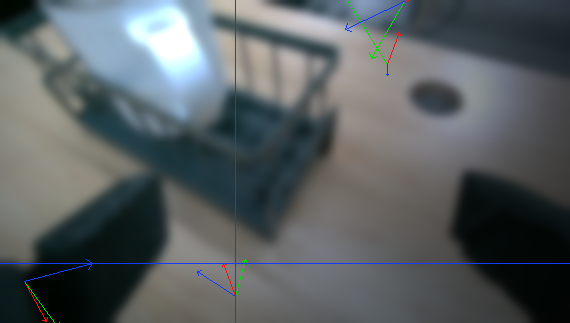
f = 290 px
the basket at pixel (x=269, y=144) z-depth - 0.132 metres.
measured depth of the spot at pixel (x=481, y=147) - 0.244 metres.
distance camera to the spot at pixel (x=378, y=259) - 0.198 metres.
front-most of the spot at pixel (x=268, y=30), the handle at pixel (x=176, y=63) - The handle at pixel (x=176, y=63).
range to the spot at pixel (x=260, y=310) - 0.186 metres.
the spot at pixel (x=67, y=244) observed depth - 0.054 metres.
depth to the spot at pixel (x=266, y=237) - 0.207 metres.
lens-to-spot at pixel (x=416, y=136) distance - 0.255 metres.
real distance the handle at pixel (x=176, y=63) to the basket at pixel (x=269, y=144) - 0.056 metres.
